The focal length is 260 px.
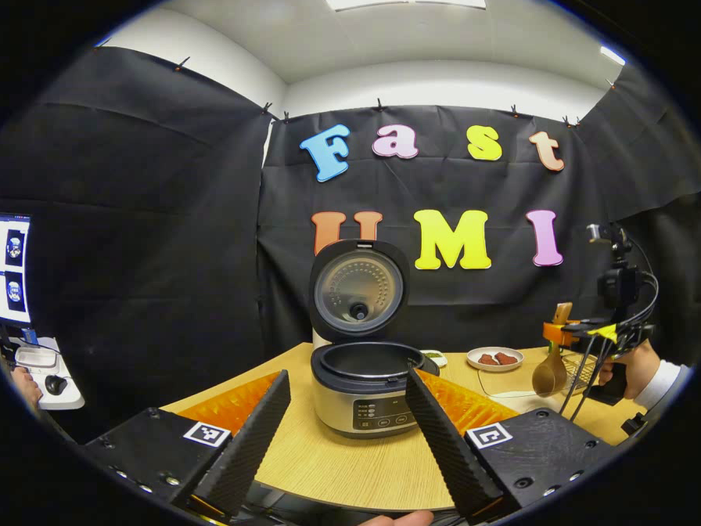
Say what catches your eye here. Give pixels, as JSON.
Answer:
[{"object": "tabletop", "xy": [343, 470]}, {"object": "spoon bowl", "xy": [551, 372]}]

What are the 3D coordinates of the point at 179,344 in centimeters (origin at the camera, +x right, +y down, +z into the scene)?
(-65.5, 34.8, 74.0)

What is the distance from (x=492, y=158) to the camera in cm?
98.8

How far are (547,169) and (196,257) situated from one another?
5.532 ft

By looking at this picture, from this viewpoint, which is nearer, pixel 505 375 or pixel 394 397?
pixel 394 397

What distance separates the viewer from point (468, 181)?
1.022 metres

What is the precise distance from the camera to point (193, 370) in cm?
76.9

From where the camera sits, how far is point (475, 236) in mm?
1008

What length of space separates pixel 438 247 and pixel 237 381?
95.6cm

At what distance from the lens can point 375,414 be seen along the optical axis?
12.62 inches

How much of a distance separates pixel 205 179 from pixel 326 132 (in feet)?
2.211

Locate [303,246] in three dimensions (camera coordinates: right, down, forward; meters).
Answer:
(-0.215, -0.083, 1.116)

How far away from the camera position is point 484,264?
989mm

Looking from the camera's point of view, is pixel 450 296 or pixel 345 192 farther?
pixel 345 192

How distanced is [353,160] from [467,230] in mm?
657

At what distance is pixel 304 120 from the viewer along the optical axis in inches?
46.09

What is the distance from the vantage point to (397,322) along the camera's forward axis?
0.553m
